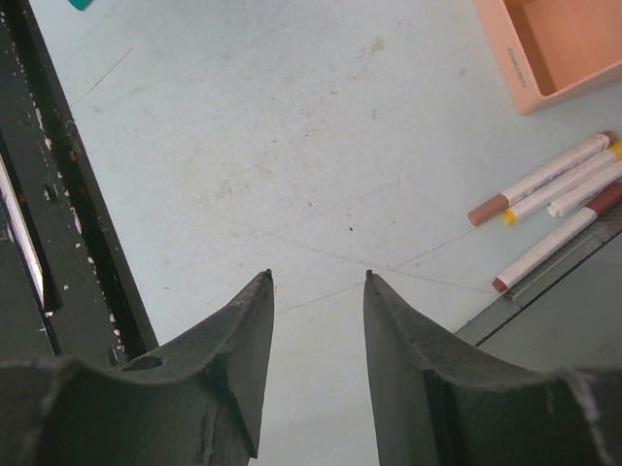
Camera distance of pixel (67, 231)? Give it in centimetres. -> 37.2
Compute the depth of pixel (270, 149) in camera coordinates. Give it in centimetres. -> 35.1
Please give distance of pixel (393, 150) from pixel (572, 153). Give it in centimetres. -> 13.7
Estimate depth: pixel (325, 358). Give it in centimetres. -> 34.5
